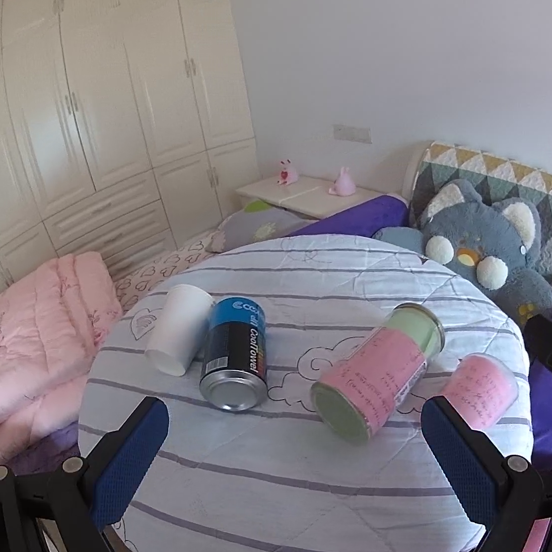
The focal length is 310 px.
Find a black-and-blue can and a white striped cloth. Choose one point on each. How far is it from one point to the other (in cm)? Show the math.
Black-and-blue can: pixel (234, 361), depth ~ 26.9 cm
White striped cloth: pixel (273, 520), depth ~ 19.9 cm
Offset across the image ~ 12.5 cm
Depth offset = 26.9 - 19.9 = 7.0 cm
Total distance = sqrt(offset across the image**2 + depth offset**2) = sqrt(12.5**2 + 7.0**2) = 14.3 cm
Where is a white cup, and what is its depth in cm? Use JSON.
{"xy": [179, 332], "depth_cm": 32.6}
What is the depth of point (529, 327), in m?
0.11
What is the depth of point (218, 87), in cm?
164.7
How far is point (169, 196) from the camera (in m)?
1.84
